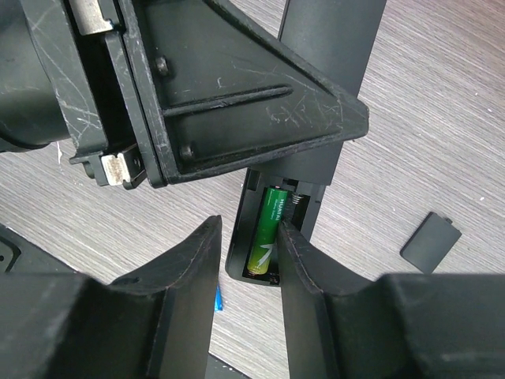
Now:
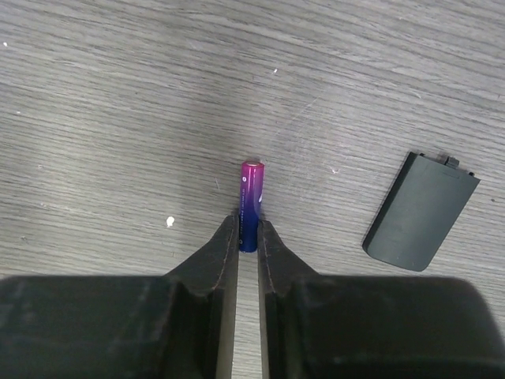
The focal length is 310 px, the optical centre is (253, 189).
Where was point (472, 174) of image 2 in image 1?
[458, 230]
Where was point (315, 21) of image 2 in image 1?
[400, 147]
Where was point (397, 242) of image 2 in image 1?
[417, 253]
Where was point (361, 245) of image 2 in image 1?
[399, 252]
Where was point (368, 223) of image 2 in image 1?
[404, 240]
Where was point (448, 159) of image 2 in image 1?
[447, 219]
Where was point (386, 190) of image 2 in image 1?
[416, 226]
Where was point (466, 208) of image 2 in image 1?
[454, 249]
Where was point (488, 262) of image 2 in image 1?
hidden
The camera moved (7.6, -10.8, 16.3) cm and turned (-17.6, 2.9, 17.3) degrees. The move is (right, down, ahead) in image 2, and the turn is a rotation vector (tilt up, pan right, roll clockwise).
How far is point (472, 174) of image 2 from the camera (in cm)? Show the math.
In image 1: (458, 230)
Lens distortion: small
With the camera's turn undone = (458, 230) rotated by (17.6, -2.9, -17.3) degrees = (432, 74)
Parallax in y = 74 - 174 = -100 px
Pixels from centre = 74 - 189 = -115 px
Depth = (focal length * move down - pixels from centre * move ahead) / parallax = (310 * (-10.8) - (-115) * 16.3) / (-100) = (-3348 - (-1874.5)) / (-100) = -1473.5 / (-100) = 14.7 cm
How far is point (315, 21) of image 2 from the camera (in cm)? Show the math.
In image 1: (400, 147)
Lens distortion: small
With the camera's turn undone = (400, 147) rotated by (17.6, -2.9, -17.3) degrees = (361, 0)
Parallax in x = 361 - 315 = 46 px
Pixels from centre = 361 - 253 = 108 px
Depth = (focal length * move right - pixels from centre * move ahead) / parallax = (310 * 7.6 - 108 * 16.3) / 46 = (2356 - 1760.4) / 46 = 595.6 / 46 = 12.9 cm
